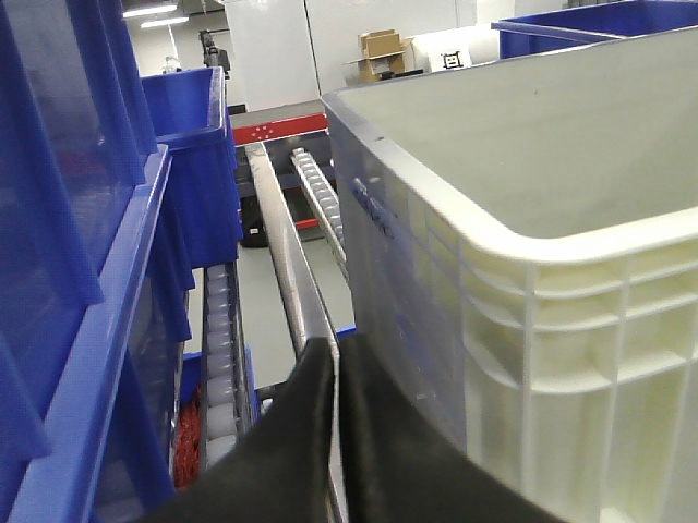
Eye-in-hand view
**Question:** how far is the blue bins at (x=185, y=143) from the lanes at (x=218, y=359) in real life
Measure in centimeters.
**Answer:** 24.5

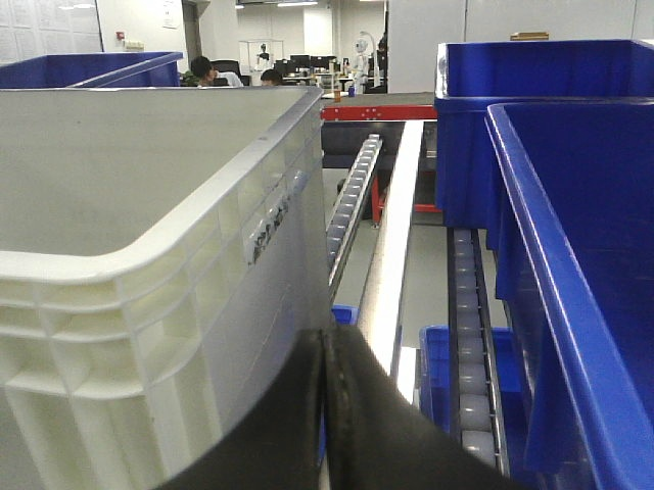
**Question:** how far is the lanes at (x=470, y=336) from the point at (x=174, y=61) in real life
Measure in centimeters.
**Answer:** 90.3

